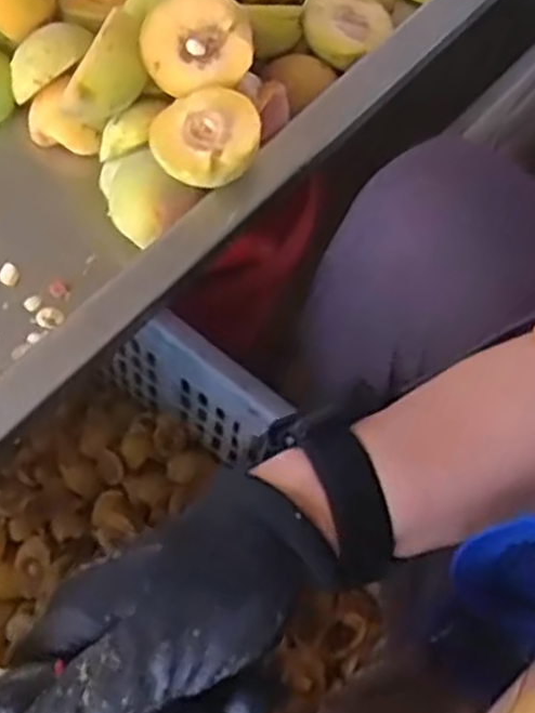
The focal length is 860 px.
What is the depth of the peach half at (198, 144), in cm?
48.1
